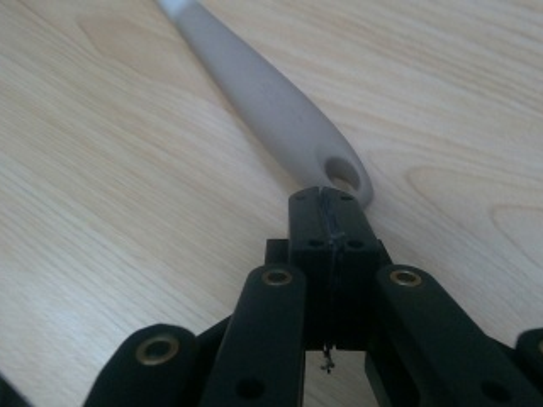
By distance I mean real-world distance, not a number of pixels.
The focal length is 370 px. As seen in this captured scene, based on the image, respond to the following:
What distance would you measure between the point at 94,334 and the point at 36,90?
11.6 centimetres

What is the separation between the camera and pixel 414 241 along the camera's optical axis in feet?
0.39

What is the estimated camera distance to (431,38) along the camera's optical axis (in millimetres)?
155

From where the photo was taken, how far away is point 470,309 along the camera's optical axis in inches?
4.31

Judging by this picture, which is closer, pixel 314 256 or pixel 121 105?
pixel 314 256

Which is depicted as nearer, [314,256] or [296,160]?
[314,256]

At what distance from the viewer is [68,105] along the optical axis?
0.531 ft

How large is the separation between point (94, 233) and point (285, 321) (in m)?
0.10

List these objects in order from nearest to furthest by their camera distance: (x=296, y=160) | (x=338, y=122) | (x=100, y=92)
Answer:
(x=296, y=160), (x=338, y=122), (x=100, y=92)

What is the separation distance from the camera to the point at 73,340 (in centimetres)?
12.0

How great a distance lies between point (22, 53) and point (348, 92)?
0.513 feet

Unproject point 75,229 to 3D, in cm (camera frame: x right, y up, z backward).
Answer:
(-7.1, -1.0, -13.7)

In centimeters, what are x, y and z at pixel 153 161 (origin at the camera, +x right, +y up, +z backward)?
(-4.6, 1.6, -14.5)

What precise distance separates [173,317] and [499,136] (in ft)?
0.43

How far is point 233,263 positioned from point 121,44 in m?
0.12

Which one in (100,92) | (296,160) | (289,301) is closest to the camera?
(289,301)

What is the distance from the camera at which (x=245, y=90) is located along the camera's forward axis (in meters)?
0.14

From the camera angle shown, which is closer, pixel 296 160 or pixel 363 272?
pixel 363 272

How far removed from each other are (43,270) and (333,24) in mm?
153

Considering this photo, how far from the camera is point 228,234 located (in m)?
0.13

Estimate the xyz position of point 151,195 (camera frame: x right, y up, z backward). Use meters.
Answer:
(-0.044, 0.003, -0.138)

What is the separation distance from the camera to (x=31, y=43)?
18.2 cm

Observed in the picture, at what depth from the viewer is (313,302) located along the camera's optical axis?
0.258ft
